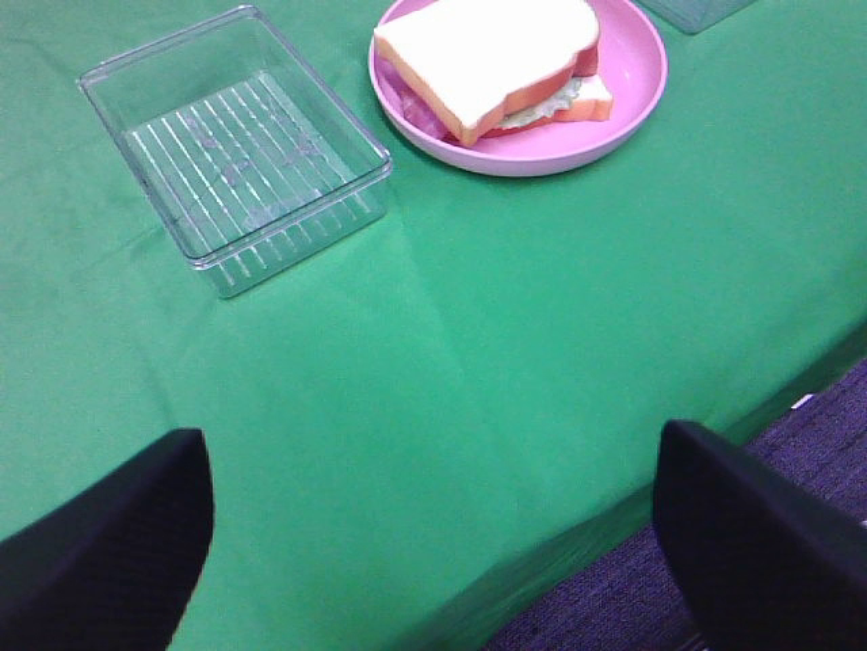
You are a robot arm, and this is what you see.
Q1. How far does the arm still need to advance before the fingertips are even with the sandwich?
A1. Approximately 381 millimetres

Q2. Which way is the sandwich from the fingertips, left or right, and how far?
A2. Right 43 millimetres

